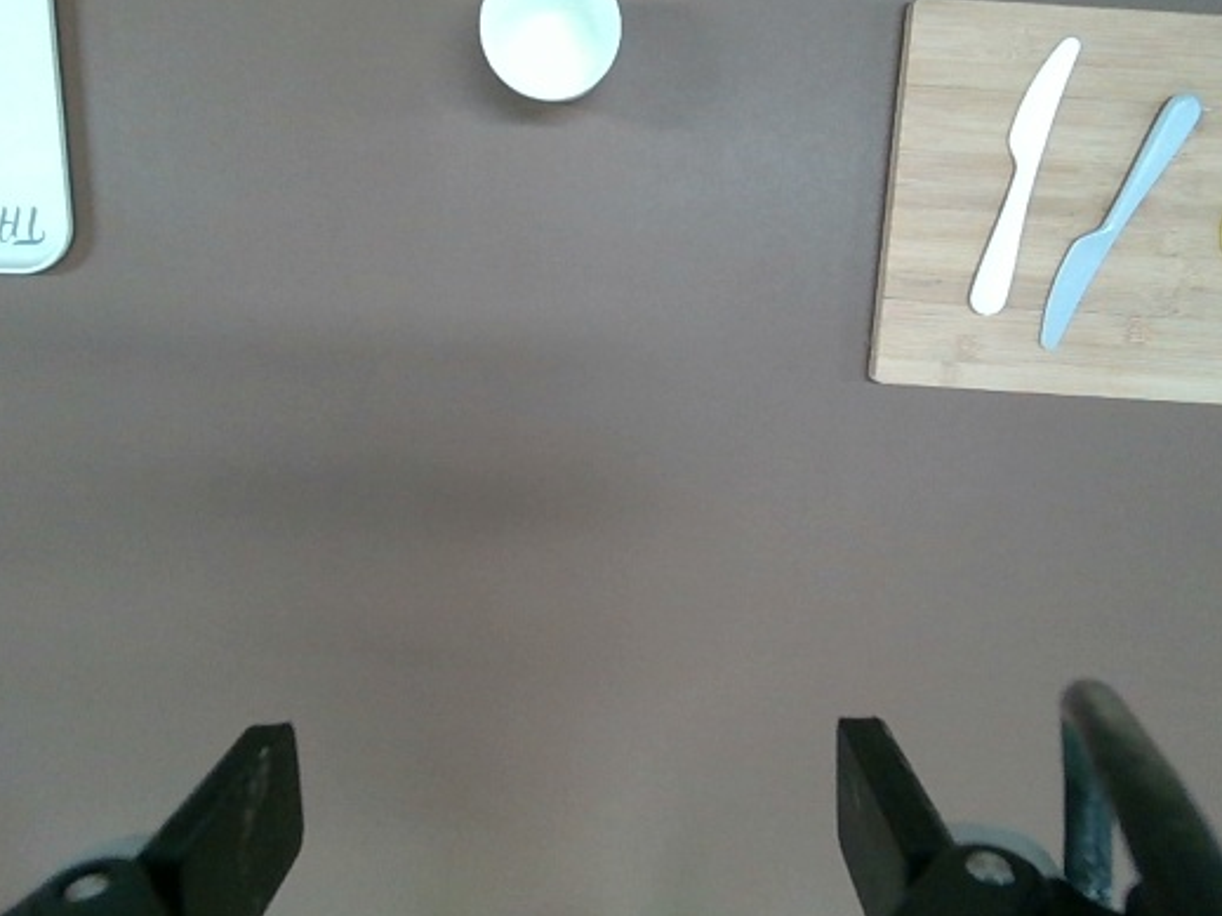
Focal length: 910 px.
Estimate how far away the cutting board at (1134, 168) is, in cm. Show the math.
Physical span: about 24.0 cm
Endpoints: (1121, 397), (1144, 12)
Span in pixels = sqrt((1144 - 1121)^2 + (397 - 12)^2) = 386 px
Depth = focal length * physical span / span in pixels = 910 * 24.0 / 386 = 56.6 cm
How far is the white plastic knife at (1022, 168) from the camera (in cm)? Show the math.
Physical span: about 17.0 cm
Endpoints: (980, 314), (1058, 45)
Span in pixels = sqrt((1058 - 980)^2 + (314 - 45)^2) = 280 px
Depth = focal length * physical span / span in pixels = 910 * 17.0 / 280 = 55.2 cm
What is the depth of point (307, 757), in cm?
65.5
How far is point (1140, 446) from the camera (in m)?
0.61
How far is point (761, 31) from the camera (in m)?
0.57
